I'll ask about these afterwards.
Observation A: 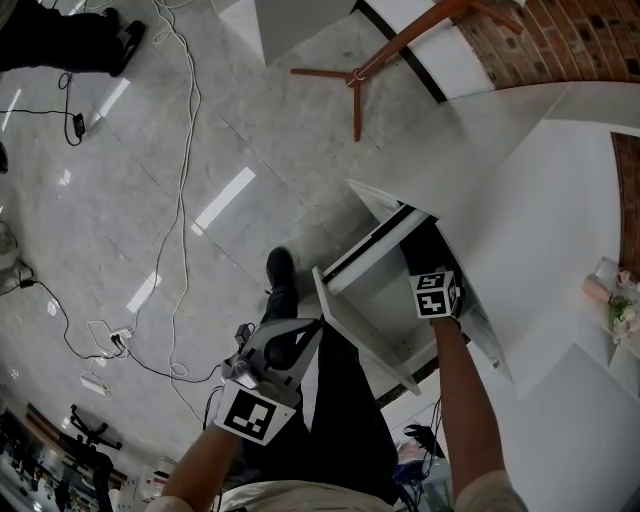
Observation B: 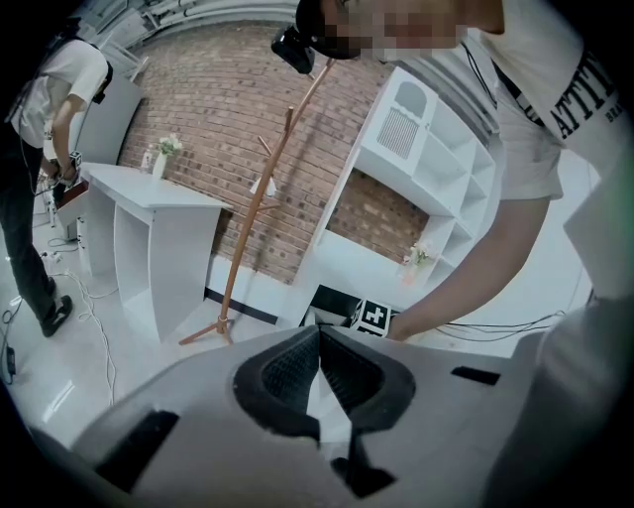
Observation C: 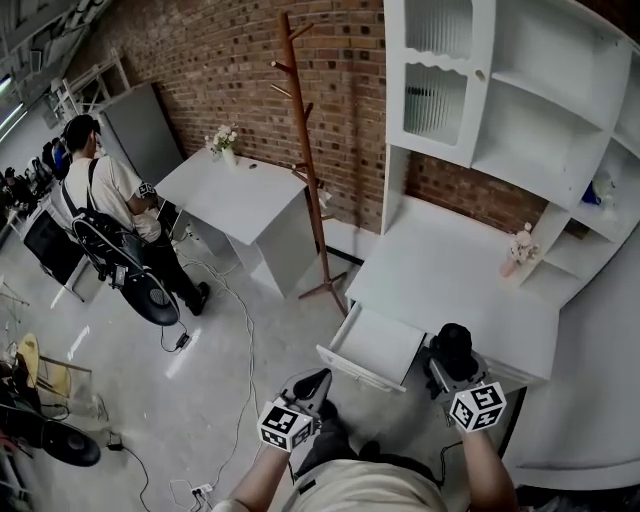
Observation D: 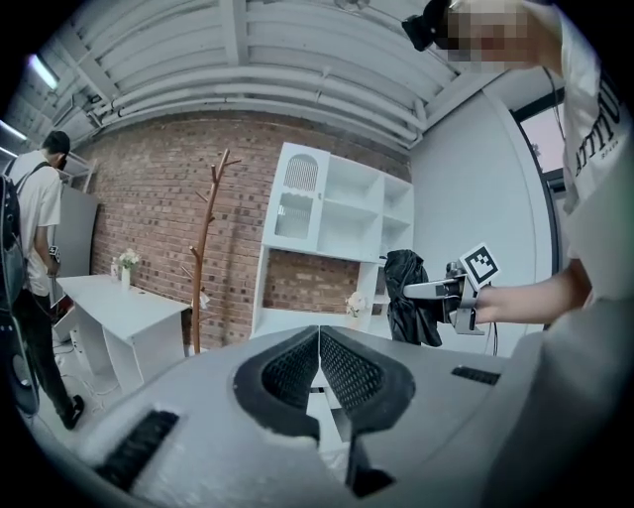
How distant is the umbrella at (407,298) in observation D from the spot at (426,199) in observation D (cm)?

The distance separating the spot at (426,199) in observation D and the umbrella at (407,298) in observation D is roughly 145.7 cm.

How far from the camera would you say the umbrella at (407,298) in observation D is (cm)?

The distance between the camera and the umbrella at (407,298) in observation D comes out to 25.9 cm.

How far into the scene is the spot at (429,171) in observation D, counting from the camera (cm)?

The range from the camera to the spot at (429,171) in observation D is 118.3 cm.

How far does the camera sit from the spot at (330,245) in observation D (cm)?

The distance between the lens and the spot at (330,245) in observation D is 108.9 cm.

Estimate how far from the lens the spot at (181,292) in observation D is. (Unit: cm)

The spot at (181,292) in observation D appears at a camera distance of 91.2 cm.

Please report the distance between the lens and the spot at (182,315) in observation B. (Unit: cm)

Along the camera's viewing axis, the spot at (182,315) in observation B is 69.8 cm out.

